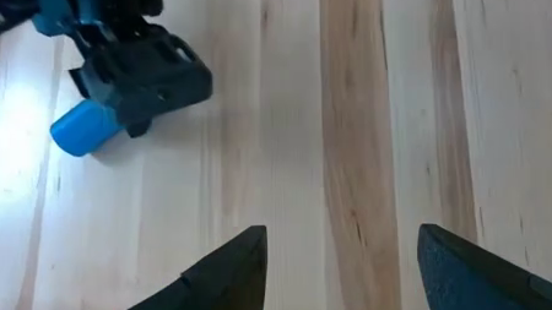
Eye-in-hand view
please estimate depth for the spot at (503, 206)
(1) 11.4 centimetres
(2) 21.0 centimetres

(2)

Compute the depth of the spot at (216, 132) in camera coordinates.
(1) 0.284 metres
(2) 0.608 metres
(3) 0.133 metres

(1)

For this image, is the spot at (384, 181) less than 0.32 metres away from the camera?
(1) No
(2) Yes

(2)

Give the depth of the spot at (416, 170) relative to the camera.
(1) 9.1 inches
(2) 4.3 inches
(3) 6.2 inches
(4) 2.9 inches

(1)

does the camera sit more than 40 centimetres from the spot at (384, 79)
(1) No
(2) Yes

(1)

